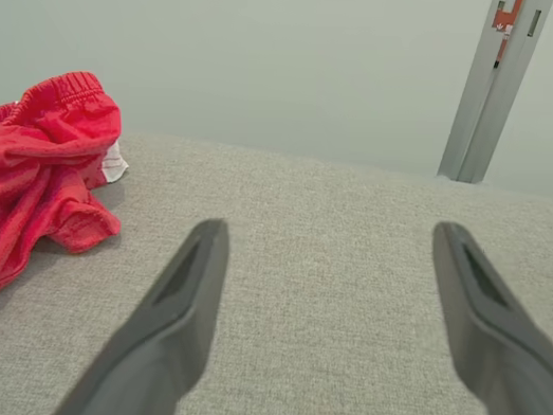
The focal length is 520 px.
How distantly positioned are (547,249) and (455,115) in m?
0.410

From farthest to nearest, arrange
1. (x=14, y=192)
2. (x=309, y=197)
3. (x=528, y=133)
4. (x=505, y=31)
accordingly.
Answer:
(x=528, y=133) → (x=505, y=31) → (x=309, y=197) → (x=14, y=192)

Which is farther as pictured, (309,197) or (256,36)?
(256,36)

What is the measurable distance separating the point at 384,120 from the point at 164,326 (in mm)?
715

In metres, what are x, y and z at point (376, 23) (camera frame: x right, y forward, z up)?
(0.136, 0.691, 0.248)

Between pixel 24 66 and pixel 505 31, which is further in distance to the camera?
pixel 24 66

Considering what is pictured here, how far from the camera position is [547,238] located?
0.386 meters

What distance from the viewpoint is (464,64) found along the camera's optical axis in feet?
2.314

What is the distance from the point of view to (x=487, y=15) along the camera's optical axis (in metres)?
0.672

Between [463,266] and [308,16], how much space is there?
2.173ft

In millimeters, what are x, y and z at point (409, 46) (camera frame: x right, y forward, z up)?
(184, 701, 222)

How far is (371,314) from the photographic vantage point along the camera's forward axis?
28.6cm

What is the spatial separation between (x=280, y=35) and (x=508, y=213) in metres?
0.421

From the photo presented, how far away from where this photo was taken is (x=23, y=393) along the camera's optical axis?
227 mm

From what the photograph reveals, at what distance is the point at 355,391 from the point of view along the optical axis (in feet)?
0.795

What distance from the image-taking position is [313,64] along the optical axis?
2.381ft

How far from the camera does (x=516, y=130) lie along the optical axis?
744 mm

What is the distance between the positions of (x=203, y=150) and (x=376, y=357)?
0.850 ft

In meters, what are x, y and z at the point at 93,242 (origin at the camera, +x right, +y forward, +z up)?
(-0.104, 0.304, -0.020)

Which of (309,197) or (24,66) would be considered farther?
(24,66)

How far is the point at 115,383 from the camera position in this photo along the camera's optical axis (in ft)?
0.230

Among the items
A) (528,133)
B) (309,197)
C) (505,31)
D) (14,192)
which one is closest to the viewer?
(14,192)

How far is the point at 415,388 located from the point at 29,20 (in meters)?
0.721
